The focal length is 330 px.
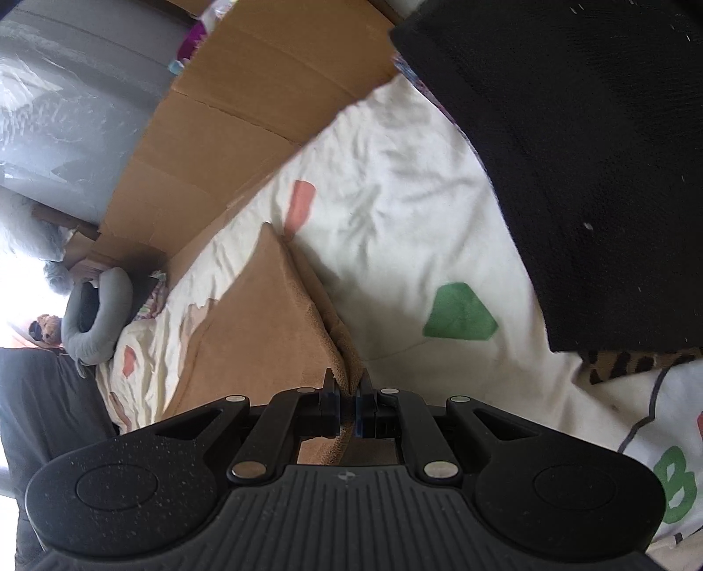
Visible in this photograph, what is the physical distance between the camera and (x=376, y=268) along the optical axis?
26.8cm

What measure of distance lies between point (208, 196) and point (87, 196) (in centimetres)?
32.6

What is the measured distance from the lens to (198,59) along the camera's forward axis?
258 mm

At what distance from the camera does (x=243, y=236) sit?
0.447 meters

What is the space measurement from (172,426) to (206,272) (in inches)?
18.78

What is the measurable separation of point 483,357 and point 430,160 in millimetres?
166

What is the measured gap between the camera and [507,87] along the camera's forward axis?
4.64 inches

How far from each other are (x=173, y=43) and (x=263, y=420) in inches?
27.45

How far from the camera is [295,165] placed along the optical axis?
15.52 inches

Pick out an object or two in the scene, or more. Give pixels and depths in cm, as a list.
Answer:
- grey neck pillow (94,325): 60.8 cm
- black garment (584,145): 10.0 cm

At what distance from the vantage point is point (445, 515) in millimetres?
44

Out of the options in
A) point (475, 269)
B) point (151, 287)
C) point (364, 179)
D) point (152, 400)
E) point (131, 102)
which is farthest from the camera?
point (151, 287)

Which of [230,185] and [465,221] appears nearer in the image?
[465,221]

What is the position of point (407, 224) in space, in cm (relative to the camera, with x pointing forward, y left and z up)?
(25.6, -4.6, 5.9)

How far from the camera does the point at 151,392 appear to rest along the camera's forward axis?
0.552 metres

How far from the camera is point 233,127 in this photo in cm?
39.0

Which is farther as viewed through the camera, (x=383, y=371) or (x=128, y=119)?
(x=128, y=119)

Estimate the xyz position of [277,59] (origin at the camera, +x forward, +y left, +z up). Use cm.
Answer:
(28.5, 7.9, 26.4)
